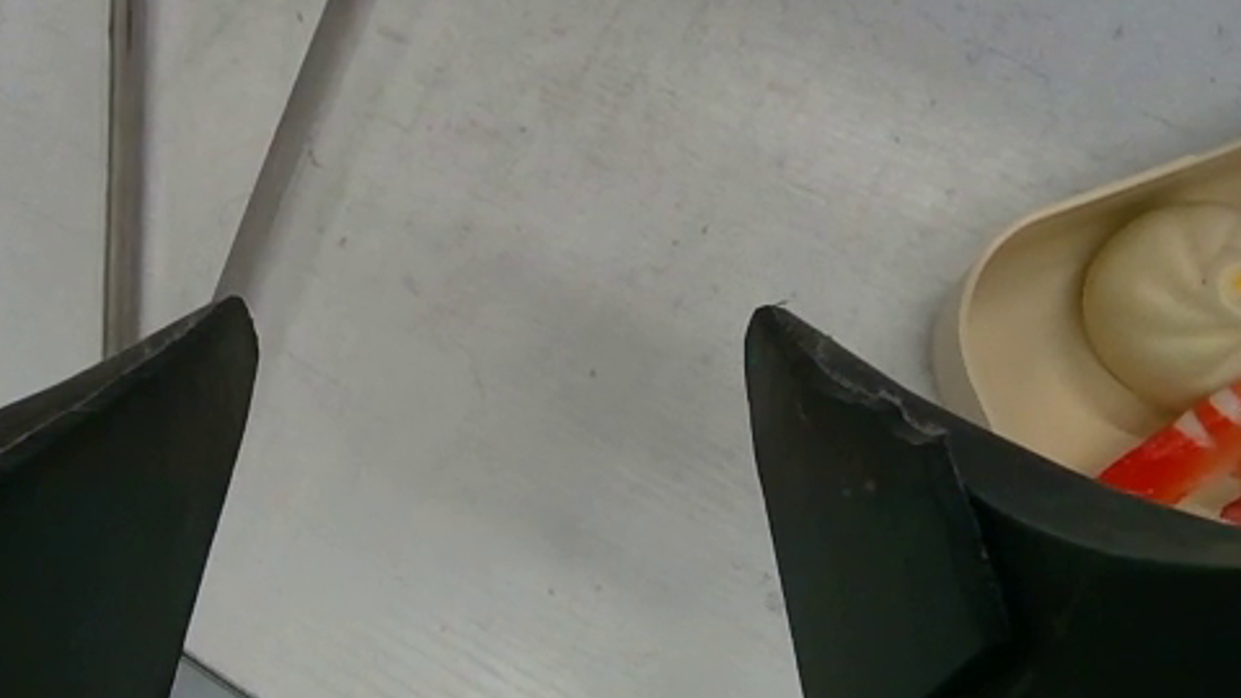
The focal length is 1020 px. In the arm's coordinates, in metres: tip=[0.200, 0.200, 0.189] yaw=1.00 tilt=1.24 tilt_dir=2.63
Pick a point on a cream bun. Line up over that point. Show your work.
Cream bun: at (1203, 296)
Spot straight below the gripper: (603, 467)
Error right in the picture: about 0.162 m
Error up in the picture: about 0.038 m
Picture right, in the arm's axes = (cos(yaw), sin(yaw)) = (cos(1.00), sin(1.00)) = (0.540, 0.841)
Picture up, in the arm's axes = (-sin(yaw), cos(yaw)) = (-0.841, 0.540)
Move = error right * picture right + error up * picture up = 0.162 * (0.540, 0.841) + 0.038 * (-0.841, 0.540) = (0.056, 0.157) m
New position = tip + move = (0.200, 0.200) + (0.056, 0.157) = (0.256, 0.357) m
Length of the move = sqrt(0.056^2 + 0.157^2) = 0.167 m
Lined up already (within 0.02 m)? 0.167 >= 0.02, so no
